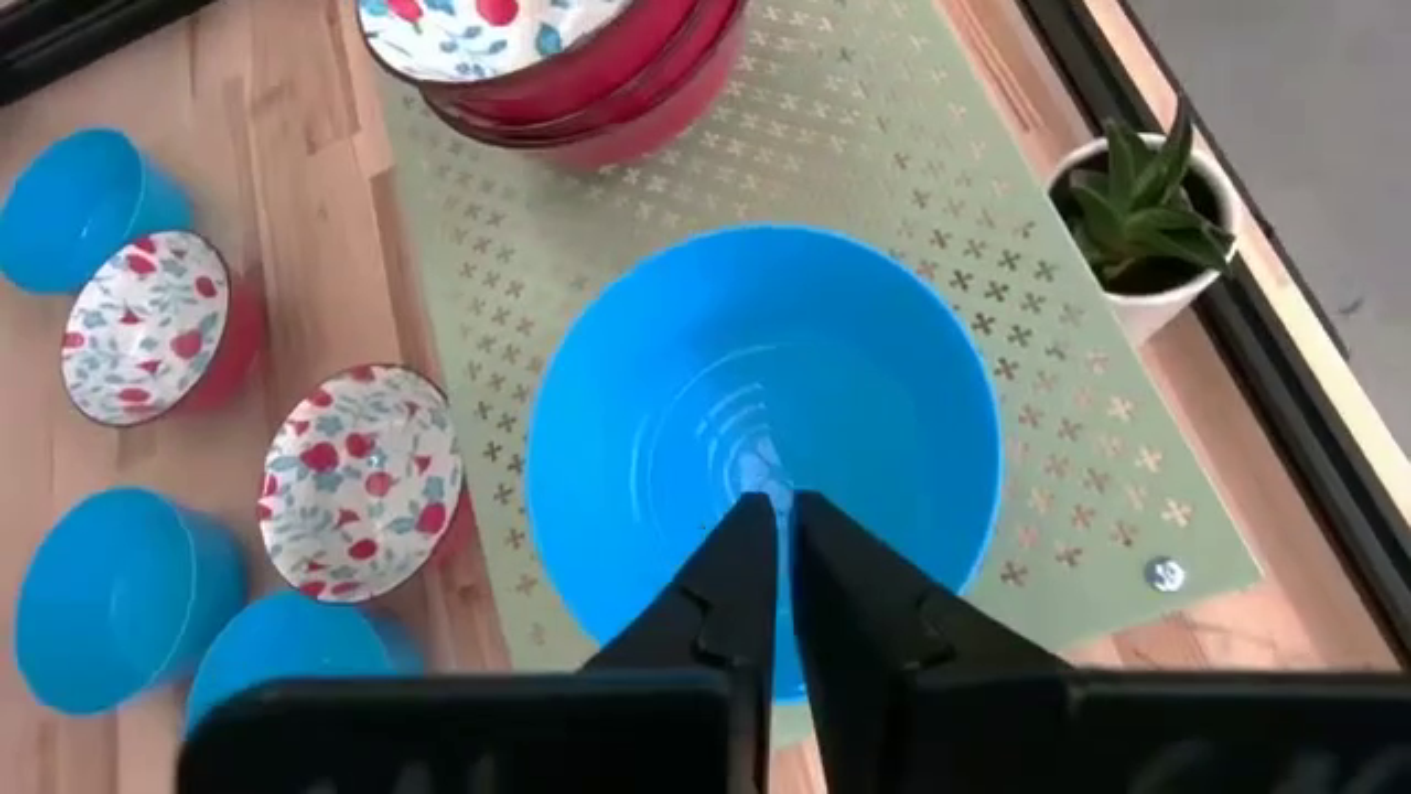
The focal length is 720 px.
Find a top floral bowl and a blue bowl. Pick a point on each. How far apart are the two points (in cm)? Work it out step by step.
Top floral bowl: pixel (364, 475), depth ≈ 40.3 cm
Blue bowl: pixel (766, 367), depth ≈ 22.2 cm
Difference in the image plane ≈ 22.2 cm
Depth difference = 40.3 - 22.2 = 18.1 cm
Total distance = sqrt(difference in the image plane^2 + depth difference^2) = sqrt(22.2^2 + 18.1^2) = 28.6 cm
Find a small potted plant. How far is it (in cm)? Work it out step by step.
Pixel: (1143, 197)
Edge pixels: (1104, 125), (1198, 292)
Size in pixels = sqrt((1198 - 1104)^2 + (292 - 125)^2) = 192 px
True size ≈ 7.4 cm
Depth = focal length * true size / size in pixels = 720 * 7.4 / 192 = 27.8 cm
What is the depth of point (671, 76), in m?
0.204
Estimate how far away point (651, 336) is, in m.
0.212
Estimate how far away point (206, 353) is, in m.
0.459
